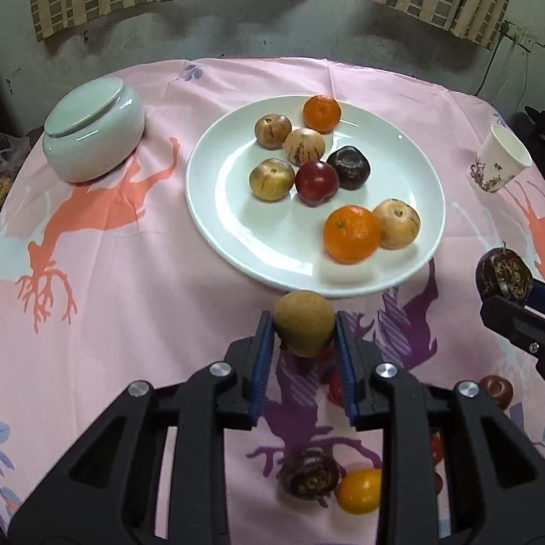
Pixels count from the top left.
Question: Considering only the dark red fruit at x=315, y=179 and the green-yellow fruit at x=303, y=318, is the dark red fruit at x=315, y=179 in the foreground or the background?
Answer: the background

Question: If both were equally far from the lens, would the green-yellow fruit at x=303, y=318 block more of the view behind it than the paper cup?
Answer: no

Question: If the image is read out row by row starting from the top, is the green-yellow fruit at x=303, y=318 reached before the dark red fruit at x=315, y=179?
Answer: no

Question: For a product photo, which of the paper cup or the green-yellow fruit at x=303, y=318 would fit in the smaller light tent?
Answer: the green-yellow fruit

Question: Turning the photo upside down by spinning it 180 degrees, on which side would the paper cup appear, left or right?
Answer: left

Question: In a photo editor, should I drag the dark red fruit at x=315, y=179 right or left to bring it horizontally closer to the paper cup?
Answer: right

